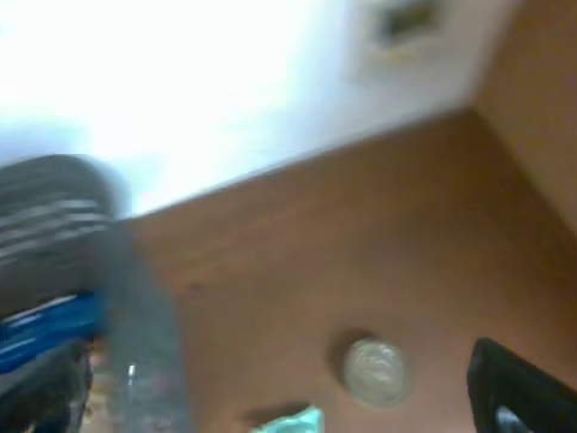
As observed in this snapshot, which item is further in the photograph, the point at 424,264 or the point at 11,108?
the point at 424,264

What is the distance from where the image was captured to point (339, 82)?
51.6 cm

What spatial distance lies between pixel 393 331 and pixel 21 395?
48.6cm

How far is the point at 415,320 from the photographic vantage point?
509mm

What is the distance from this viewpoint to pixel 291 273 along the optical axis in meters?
0.549

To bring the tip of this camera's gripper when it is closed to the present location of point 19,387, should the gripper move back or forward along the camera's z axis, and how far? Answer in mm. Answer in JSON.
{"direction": "back", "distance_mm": 25}

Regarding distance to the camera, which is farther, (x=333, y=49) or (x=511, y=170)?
(x=511, y=170)

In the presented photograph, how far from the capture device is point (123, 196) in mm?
557

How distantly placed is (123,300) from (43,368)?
0.196 metres

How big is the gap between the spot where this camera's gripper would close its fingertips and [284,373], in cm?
42.8

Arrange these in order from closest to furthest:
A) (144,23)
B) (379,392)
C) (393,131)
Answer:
(144,23) → (379,392) → (393,131)

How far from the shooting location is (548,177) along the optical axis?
560mm

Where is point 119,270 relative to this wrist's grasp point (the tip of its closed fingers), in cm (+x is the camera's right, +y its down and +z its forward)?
(-11.6, 0.3, 17.5)

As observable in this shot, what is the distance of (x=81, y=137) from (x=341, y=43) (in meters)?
0.322

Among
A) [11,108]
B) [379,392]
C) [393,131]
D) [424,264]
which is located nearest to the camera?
[11,108]

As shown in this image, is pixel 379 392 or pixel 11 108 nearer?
pixel 11 108

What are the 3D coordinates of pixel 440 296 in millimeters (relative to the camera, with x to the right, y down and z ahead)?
(202, 106, 520)

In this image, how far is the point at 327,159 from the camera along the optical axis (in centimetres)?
62.9

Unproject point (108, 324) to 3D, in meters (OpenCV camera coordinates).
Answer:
(-0.117, 0.070, 0.252)

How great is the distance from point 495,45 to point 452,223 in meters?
0.265

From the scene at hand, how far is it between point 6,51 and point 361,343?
466 millimetres

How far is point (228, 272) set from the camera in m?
0.556

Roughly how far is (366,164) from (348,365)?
1.008 ft

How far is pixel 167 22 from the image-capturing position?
36.3 centimetres

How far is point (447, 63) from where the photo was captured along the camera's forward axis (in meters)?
0.563

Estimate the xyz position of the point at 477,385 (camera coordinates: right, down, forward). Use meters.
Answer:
(0.044, 0.039, 0.091)

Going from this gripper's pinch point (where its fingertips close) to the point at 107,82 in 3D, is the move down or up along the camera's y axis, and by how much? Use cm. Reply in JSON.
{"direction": "up", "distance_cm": 17.2}
